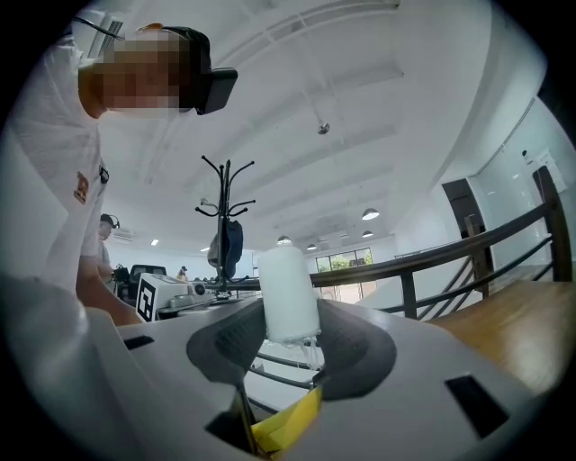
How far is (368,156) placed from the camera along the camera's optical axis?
3.67 metres

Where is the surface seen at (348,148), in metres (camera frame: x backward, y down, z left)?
(-3.435, -2.516, -1.770)

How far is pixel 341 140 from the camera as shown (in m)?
3.18

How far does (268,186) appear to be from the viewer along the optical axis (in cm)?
486.7

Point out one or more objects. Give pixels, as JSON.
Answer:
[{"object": "white cylinder", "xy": [289, 283]}]

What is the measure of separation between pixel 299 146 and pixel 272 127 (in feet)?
3.08

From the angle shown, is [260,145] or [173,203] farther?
[173,203]

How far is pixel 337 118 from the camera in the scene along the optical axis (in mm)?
2570

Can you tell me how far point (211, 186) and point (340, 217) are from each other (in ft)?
19.55

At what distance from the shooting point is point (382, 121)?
2.50 m

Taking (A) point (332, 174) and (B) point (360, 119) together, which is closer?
(B) point (360, 119)

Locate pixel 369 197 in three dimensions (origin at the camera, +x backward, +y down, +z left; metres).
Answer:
(-5.582, -1.640, -3.691)

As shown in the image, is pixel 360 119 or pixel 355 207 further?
pixel 355 207

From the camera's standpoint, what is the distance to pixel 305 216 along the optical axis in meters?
6.77

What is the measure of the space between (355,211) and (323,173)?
301.7 cm

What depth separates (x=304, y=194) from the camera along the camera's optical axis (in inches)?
215.56

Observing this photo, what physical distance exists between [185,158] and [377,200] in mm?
7611

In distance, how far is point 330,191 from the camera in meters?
5.27
